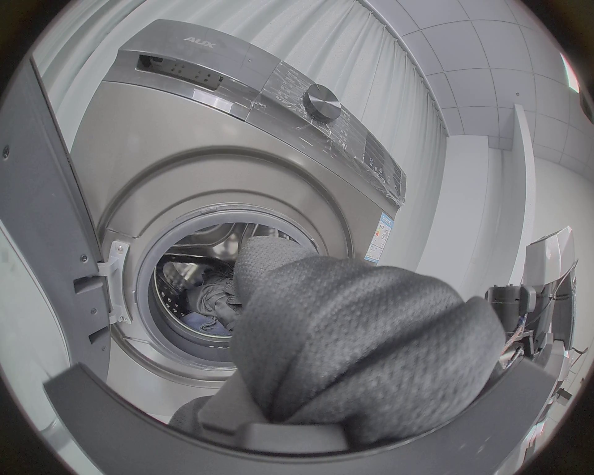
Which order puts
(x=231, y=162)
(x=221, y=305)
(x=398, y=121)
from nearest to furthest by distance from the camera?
(x=231, y=162) → (x=221, y=305) → (x=398, y=121)

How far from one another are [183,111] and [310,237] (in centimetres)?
23.8

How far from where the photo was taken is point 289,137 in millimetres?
186

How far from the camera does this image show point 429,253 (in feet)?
5.917

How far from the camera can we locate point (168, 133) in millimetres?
126

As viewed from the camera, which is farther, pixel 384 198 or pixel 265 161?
pixel 384 198

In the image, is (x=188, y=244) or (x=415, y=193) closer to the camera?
(x=188, y=244)

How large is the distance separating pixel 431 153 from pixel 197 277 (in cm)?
249.0

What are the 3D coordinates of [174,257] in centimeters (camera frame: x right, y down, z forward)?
(-37.0, 6.2, 41.6)

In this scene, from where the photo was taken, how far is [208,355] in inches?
9.80

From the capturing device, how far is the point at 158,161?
132 mm

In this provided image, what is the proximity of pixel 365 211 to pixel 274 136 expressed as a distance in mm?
209

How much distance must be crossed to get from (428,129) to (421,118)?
0.247 meters

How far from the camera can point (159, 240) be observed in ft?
0.511

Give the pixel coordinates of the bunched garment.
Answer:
[359,335]

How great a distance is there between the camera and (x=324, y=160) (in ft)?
0.717

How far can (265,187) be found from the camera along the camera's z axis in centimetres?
20.5

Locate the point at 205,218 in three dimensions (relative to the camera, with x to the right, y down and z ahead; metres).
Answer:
(-0.108, -0.022, 0.175)
